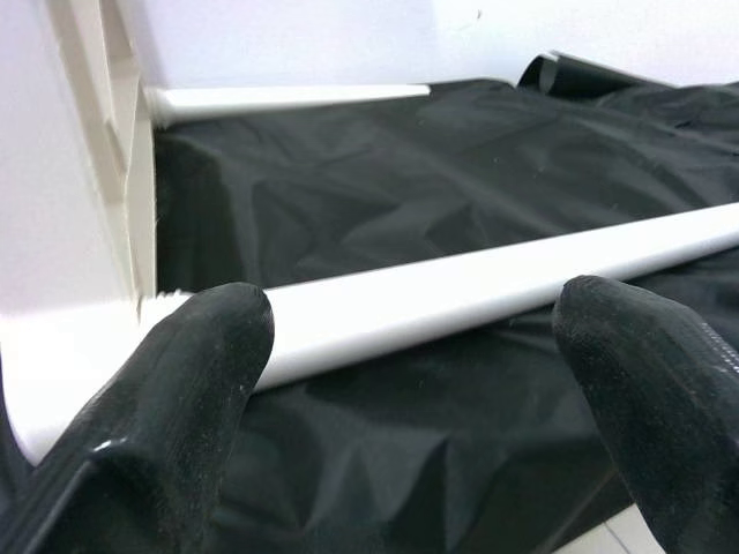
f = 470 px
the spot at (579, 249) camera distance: 9.2 inches.
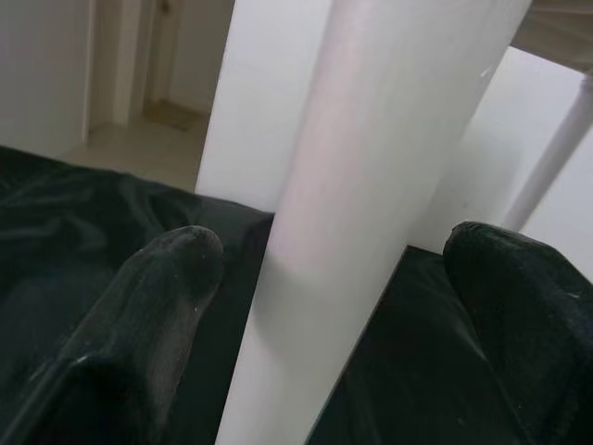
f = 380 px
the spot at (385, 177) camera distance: 3.2 inches.
